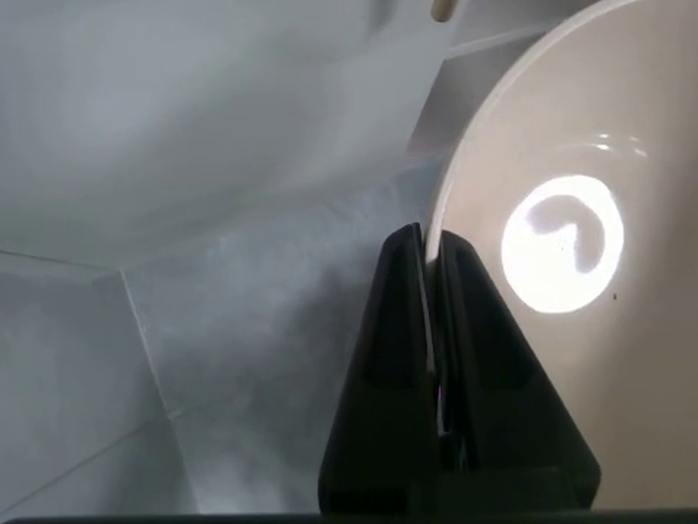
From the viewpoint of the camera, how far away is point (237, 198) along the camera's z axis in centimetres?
54.2

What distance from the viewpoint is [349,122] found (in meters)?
0.437

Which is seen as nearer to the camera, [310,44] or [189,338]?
[310,44]

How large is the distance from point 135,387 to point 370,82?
20.18 inches

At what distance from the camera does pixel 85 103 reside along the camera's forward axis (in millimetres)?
280

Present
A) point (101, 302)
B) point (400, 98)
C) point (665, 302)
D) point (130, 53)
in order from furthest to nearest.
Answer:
point (101, 302)
point (400, 98)
point (130, 53)
point (665, 302)

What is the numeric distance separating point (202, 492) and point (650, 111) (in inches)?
31.45

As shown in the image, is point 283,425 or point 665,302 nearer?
point 665,302

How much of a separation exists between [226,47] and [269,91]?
0.218 ft

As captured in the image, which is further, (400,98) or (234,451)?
(234,451)

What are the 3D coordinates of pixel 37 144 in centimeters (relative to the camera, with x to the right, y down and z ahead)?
(-18.6, -7.1, 30.4)

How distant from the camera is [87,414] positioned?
0.534 m

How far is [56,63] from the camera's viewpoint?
0.789 ft

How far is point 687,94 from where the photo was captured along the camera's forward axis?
0.480ft

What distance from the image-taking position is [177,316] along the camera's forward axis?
2.565ft

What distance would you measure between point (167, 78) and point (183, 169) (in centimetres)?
14.0

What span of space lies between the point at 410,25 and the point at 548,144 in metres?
0.188

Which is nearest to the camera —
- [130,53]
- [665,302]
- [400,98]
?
[665,302]

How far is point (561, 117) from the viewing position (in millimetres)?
157

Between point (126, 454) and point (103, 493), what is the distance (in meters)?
0.069

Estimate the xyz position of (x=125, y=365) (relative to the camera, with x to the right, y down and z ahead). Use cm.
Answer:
(-29.1, 13.5, 65.0)

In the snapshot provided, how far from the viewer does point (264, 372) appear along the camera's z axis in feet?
2.588

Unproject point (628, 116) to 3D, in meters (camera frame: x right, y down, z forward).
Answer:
(0.097, -0.051, 0.158)
